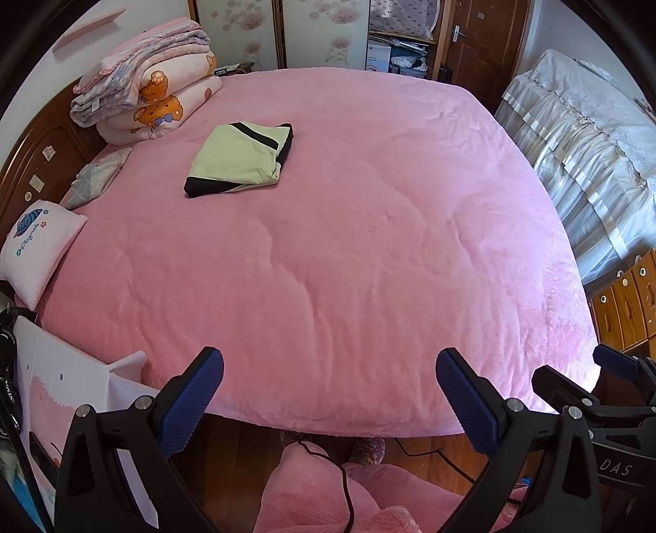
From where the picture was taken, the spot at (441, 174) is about 580 mm away.
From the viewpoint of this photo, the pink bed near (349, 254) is 459 mm away.
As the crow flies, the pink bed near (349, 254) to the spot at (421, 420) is 313 mm.
